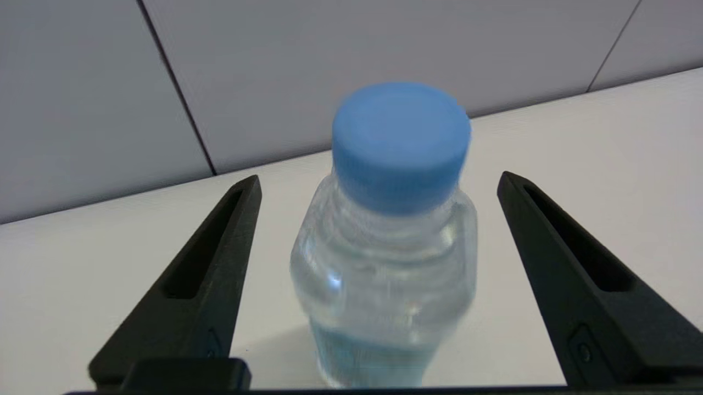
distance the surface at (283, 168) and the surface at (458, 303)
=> 0.187 m
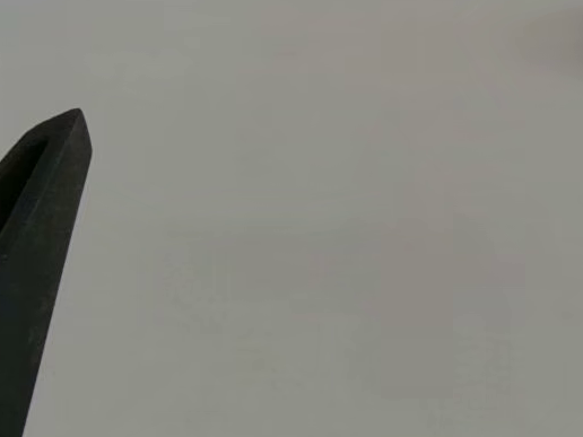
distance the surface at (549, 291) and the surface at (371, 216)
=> 0.063 m
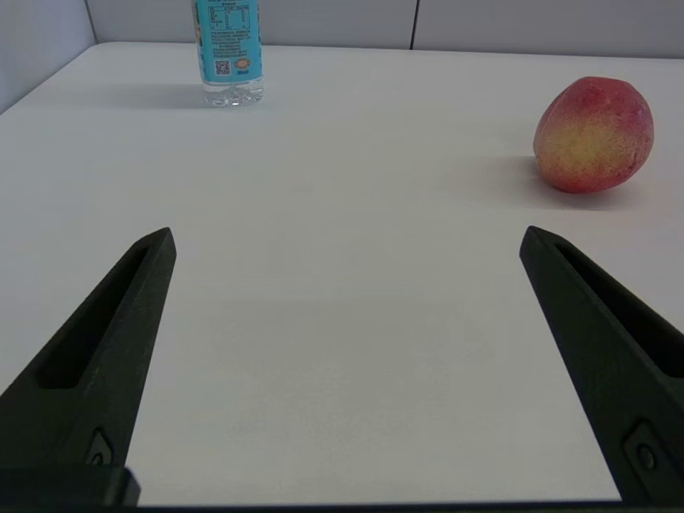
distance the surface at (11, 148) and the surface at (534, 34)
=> 0.590 m
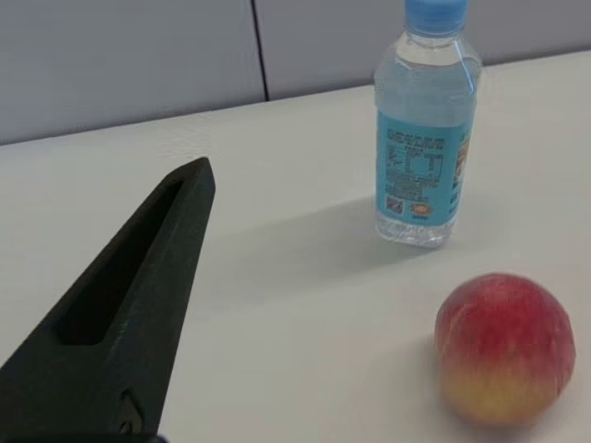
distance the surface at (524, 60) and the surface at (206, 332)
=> 0.425 m
